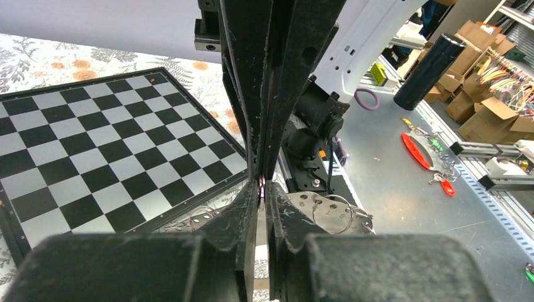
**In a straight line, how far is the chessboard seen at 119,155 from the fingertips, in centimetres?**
Something like 32.2 cm.

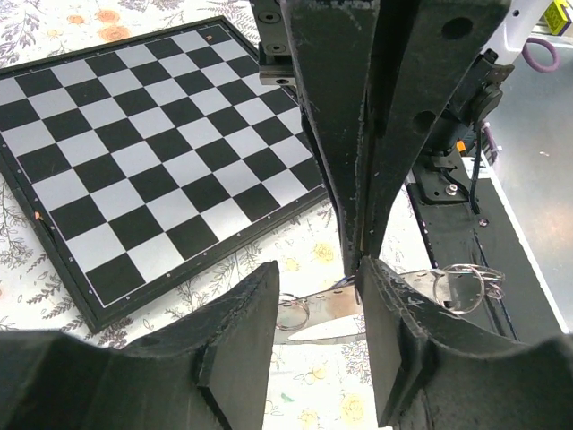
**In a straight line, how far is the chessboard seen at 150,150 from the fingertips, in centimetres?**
Something like 31.2 cm.

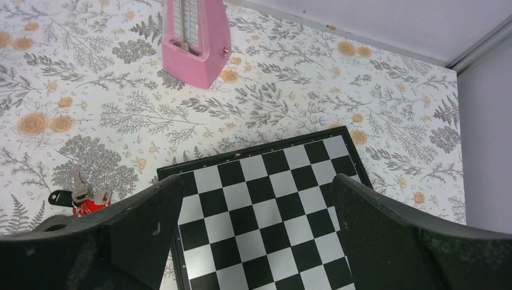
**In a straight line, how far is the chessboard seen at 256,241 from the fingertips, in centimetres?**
Something like 24.2 cm.

